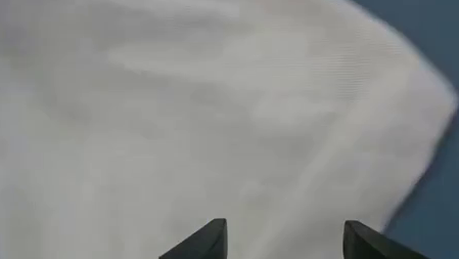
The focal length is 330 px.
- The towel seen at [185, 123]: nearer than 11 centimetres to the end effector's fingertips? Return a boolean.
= false
